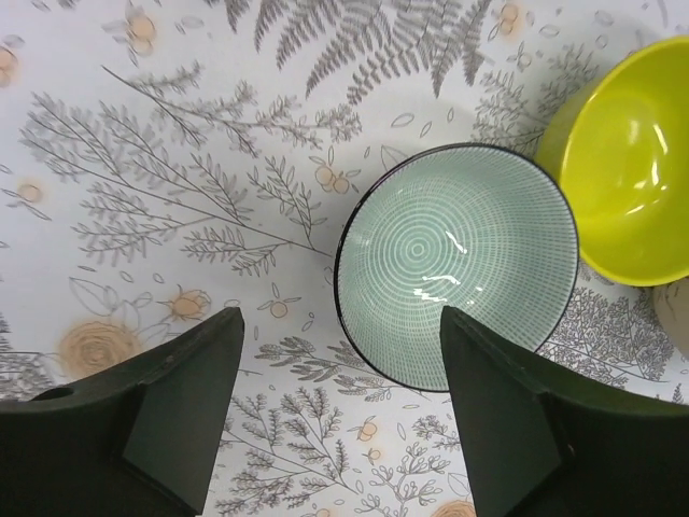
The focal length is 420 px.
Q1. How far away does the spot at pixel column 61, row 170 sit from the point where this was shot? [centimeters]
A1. Approximately 19.8 centimeters.

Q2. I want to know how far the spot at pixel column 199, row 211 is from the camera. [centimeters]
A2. Close to 21.3 centimeters.

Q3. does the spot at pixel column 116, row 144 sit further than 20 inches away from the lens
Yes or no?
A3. No

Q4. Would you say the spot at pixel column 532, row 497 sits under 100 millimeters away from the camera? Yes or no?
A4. Yes

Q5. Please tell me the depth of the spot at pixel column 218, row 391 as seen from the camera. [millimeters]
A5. I'd estimate 121 millimeters.

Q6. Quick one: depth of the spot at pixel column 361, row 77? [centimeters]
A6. It's roughly 20.9 centimeters from the lens.

